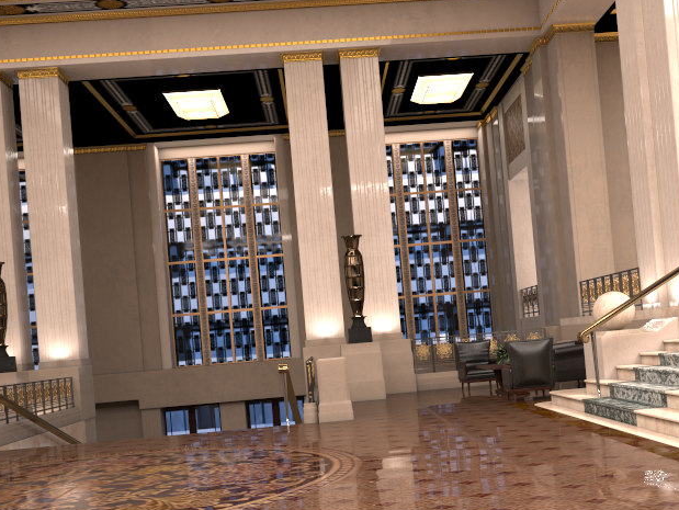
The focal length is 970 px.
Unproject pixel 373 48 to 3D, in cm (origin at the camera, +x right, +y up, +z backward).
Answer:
(64, 378, -1805)

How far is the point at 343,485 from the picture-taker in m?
6.65

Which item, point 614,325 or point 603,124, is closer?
point 614,325

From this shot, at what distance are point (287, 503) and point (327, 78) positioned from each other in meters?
14.8

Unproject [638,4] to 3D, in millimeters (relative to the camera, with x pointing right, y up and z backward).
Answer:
(3910, 3257, -12656)

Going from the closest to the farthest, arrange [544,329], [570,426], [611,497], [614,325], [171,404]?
[611,497], [570,426], [614,325], [544,329], [171,404]

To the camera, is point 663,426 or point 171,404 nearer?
point 663,426

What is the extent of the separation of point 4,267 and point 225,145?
346 inches

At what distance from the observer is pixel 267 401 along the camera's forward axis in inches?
955

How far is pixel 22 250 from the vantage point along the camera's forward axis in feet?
59.8

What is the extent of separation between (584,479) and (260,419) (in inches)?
741

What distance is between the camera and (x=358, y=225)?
58.4ft

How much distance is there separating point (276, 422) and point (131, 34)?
10522 millimetres

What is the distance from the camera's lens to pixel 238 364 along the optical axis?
23.8 m

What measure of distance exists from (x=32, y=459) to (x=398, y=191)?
15872mm

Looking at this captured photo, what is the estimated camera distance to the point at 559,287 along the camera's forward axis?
17.7m

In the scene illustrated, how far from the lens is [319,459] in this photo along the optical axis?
8388 millimetres

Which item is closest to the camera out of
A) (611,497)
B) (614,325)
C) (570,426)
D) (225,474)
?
(611,497)

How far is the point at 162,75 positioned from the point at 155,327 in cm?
761

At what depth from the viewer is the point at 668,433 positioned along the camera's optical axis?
7827 mm

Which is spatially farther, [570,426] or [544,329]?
[544,329]

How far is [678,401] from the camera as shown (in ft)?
27.5

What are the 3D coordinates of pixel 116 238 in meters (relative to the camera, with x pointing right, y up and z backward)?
(-5.52, 0.39, -24.41)
